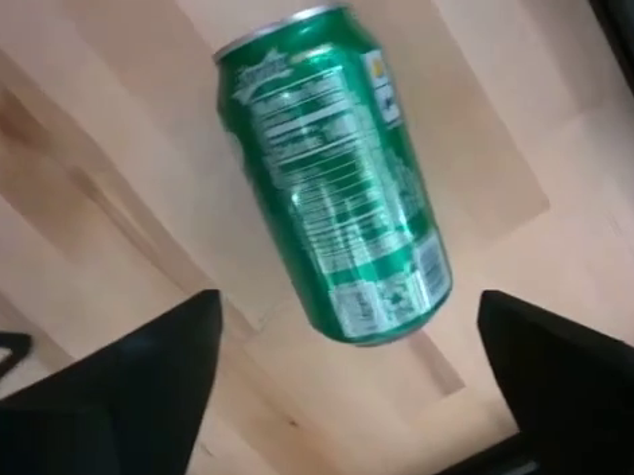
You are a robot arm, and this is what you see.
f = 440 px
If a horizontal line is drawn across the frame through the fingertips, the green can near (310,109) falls above it.
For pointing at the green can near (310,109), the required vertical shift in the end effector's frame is up.
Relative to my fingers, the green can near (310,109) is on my left.
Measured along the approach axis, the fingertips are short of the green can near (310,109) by 0.051 metres.
